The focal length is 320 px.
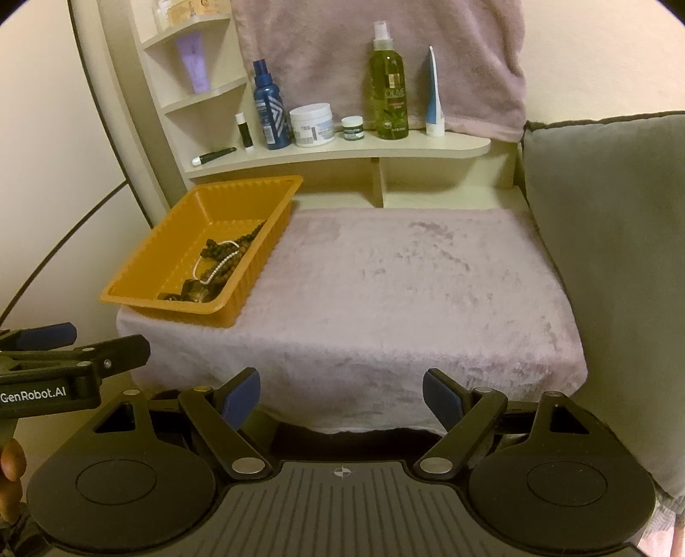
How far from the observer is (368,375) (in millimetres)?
318

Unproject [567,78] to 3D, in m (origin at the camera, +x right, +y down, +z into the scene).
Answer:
(0.371, -0.351, 0.332)

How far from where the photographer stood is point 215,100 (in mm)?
475

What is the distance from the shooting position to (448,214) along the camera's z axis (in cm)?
44.0

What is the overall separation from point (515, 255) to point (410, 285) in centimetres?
14.6

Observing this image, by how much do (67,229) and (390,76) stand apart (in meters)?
0.62

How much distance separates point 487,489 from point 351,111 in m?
0.52

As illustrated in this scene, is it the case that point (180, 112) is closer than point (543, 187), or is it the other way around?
point (543, 187)

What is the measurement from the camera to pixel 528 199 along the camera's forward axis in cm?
40.3

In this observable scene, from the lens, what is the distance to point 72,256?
1.499 feet

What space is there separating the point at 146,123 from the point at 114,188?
15.7 centimetres

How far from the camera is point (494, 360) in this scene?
0.27m

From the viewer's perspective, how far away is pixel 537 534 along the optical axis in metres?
0.03

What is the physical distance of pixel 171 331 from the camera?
0.37 m

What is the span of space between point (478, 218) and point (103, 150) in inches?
28.52

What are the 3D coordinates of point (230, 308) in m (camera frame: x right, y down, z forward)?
(-0.116, 0.017, 0.327)

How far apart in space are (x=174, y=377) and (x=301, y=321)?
0.25m

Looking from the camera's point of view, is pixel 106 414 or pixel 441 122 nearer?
pixel 106 414

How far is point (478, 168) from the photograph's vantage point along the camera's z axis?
1.572ft

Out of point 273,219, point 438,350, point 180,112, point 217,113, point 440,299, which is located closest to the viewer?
point 438,350

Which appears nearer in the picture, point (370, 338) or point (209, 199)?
point (370, 338)

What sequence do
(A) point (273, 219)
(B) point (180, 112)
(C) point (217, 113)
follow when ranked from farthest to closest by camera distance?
(C) point (217, 113) > (B) point (180, 112) > (A) point (273, 219)

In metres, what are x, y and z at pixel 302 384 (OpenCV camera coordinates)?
(-0.043, 0.103, 0.351)
